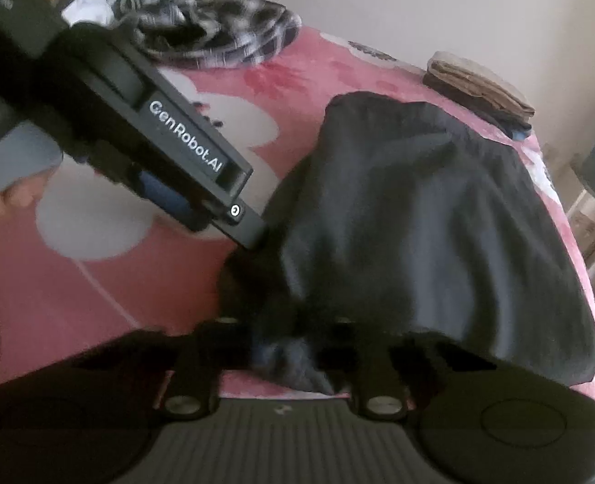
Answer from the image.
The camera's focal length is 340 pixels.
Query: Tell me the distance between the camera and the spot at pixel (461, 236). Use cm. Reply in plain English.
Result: 21.6 cm, roughly.
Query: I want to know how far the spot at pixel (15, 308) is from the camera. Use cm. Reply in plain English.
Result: It's about 15.3 cm away.
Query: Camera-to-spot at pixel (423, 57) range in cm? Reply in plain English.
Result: 128.6 cm.
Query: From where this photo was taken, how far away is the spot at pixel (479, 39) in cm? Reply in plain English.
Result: It's roughly 111.5 cm from the lens.
